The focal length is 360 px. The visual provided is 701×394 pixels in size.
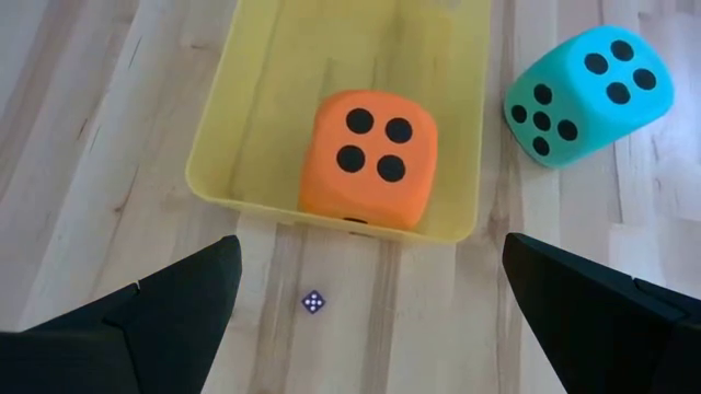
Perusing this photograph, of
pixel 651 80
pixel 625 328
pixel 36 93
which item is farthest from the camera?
pixel 36 93

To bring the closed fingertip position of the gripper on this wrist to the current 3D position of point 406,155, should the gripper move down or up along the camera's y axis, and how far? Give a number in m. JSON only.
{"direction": "up", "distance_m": 0.044}

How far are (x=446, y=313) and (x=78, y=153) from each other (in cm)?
32.0

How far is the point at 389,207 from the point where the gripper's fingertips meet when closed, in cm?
10.7

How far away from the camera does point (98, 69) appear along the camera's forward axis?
30.5 centimetres

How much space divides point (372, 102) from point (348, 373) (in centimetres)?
19.3

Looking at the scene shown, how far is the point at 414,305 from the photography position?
0.910 feet

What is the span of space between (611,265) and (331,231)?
0.237 metres

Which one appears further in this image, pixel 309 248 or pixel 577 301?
pixel 309 248

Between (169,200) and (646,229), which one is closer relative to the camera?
(169,200)

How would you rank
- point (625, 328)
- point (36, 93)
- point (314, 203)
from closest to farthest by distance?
1. point (625, 328)
2. point (314, 203)
3. point (36, 93)

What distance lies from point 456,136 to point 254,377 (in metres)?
0.252

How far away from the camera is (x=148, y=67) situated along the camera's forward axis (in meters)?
0.309

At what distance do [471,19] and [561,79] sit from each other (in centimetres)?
13.5

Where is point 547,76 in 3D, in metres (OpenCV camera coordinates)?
(0.148, -0.089, 0.261)

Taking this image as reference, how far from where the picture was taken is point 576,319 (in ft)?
0.259

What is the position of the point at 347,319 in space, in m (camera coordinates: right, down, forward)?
(0.002, 0.092, 0.271)

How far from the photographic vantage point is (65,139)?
0.288 m

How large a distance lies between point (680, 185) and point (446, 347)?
26.5cm

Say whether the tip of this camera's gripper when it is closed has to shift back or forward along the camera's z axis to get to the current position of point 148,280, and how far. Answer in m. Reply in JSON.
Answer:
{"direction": "back", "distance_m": 0.033}

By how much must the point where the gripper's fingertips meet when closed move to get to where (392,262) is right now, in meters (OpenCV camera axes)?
(0.027, 0.033, 0.176)

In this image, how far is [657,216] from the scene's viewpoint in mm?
312

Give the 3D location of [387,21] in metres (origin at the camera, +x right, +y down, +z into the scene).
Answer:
(0.040, -0.168, 0.341)

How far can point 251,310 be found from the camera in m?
0.267

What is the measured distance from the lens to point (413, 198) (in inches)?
8.51

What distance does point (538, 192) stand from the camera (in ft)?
1.015

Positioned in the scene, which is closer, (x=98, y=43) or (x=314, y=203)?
(x=314, y=203)
